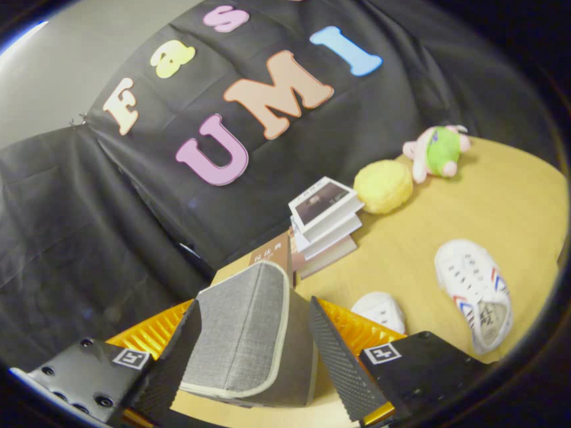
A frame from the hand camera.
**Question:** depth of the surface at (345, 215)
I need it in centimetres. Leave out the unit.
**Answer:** 52.0

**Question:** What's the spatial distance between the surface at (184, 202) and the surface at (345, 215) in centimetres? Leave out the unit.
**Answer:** 85.5

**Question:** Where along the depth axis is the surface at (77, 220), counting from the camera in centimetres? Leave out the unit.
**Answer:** 63.1

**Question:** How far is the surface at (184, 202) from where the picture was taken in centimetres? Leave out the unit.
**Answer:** 104.7

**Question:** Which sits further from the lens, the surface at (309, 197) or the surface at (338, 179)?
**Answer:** surface at (338, 179)

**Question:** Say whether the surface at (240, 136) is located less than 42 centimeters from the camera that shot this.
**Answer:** nope

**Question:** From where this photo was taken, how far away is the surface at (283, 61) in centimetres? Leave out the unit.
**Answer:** 68.7

